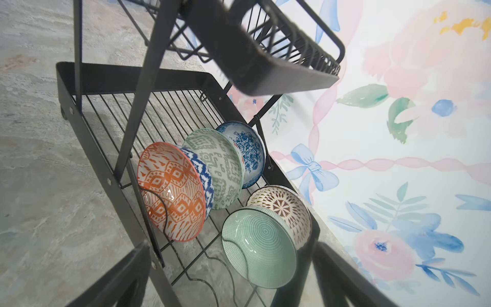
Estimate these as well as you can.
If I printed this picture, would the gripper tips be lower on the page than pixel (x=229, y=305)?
No.
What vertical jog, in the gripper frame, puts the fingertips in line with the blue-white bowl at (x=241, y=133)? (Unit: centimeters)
The gripper should go 3.3 centimeters down.
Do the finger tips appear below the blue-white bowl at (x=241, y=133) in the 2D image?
Yes.
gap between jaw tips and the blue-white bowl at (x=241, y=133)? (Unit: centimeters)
About 26.2 centimeters from the blue-white bowl at (x=241, y=133).
